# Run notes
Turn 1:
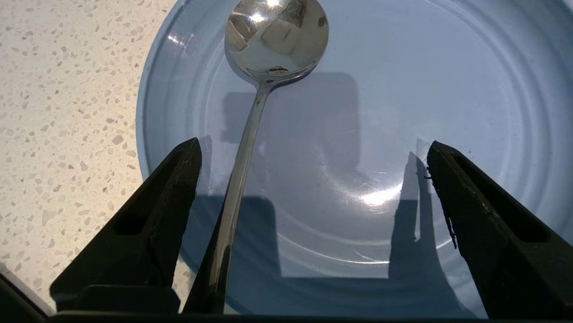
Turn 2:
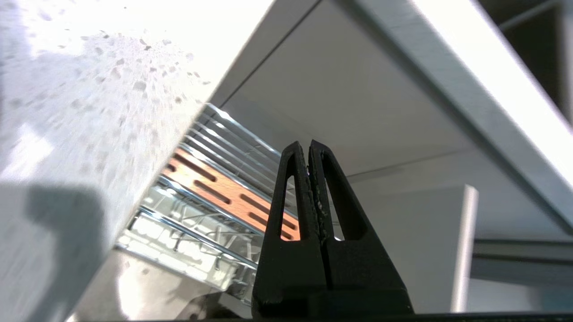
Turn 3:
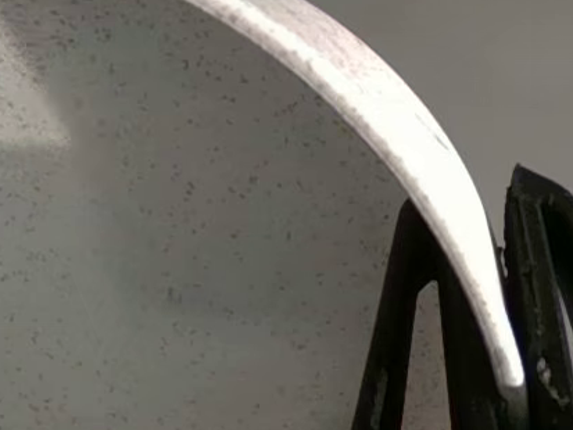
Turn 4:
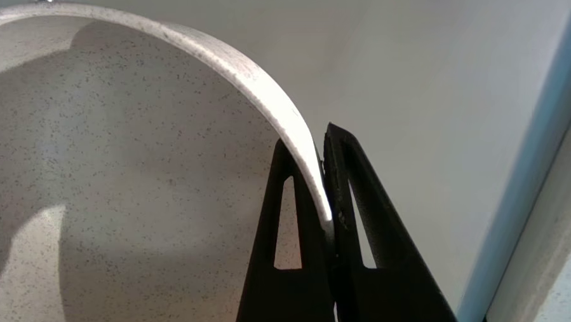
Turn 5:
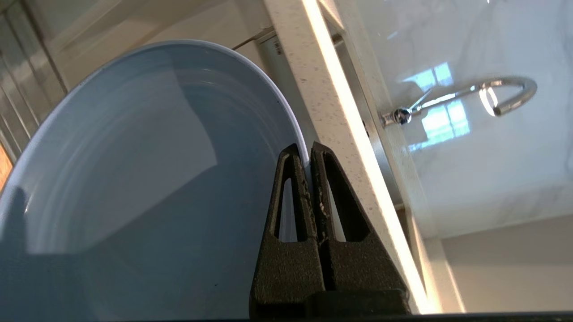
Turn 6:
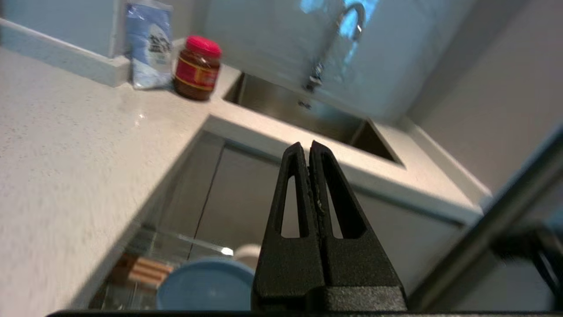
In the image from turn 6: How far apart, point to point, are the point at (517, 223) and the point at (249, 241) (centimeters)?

~62.2 centimeters

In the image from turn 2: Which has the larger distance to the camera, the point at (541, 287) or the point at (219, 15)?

the point at (541, 287)

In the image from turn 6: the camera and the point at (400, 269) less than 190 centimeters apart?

yes

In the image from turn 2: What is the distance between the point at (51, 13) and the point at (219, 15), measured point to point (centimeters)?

~8.1 centimeters

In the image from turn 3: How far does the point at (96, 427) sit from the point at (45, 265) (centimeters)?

~3.5 centimeters

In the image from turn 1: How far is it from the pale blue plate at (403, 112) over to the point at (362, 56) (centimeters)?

~3.5 centimeters

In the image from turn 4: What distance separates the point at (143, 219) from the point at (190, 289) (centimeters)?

~3.6 centimeters

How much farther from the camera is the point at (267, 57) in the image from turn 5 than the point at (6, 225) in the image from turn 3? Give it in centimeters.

15.6 centimeters

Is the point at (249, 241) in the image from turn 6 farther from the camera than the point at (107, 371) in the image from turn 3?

yes

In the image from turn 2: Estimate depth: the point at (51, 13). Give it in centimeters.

~13.2 centimeters

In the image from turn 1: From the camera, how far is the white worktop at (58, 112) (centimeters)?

~14.8 centimeters

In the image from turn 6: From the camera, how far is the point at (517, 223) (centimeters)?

~62.6 centimeters

